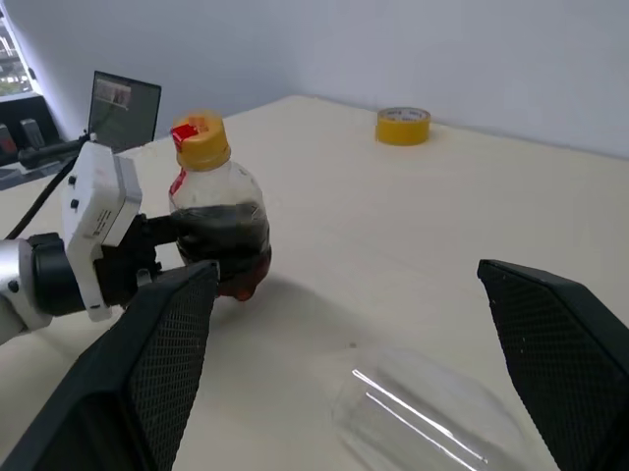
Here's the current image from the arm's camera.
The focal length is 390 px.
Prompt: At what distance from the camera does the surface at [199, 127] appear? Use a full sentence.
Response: The surface at [199, 127] has a depth from the camera of 22.8 centimetres.

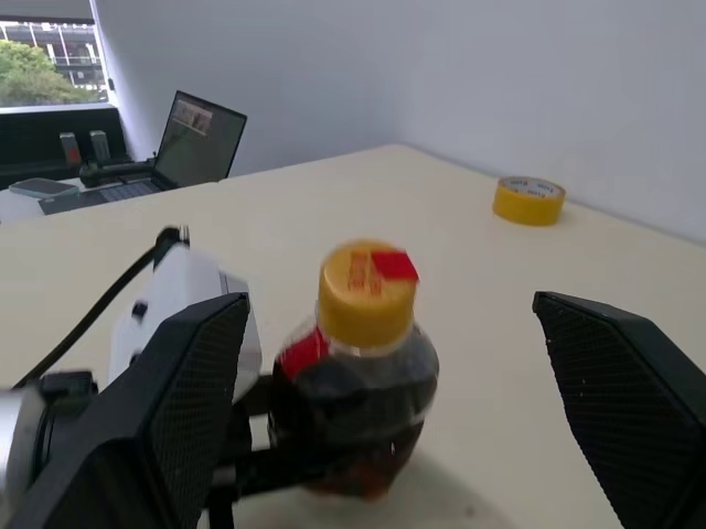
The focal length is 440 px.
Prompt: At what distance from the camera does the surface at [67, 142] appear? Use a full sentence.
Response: The surface at [67, 142] has a depth from the camera of 139.0 centimetres.

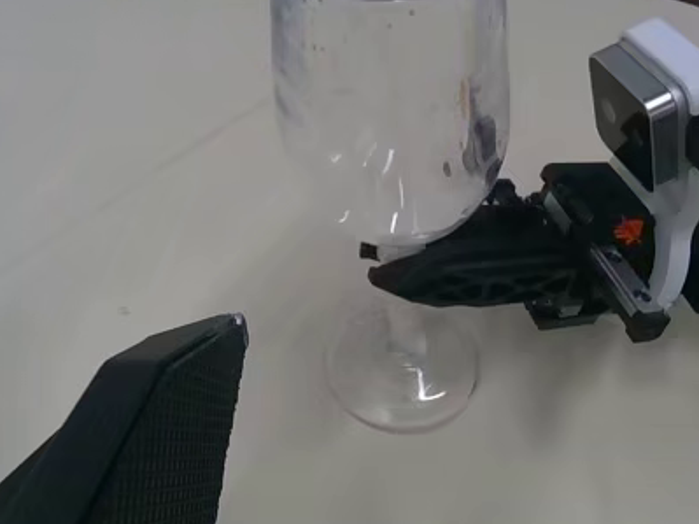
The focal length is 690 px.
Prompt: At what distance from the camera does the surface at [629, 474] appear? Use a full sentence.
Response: The surface at [629, 474] has a depth from the camera of 26.6 centimetres.

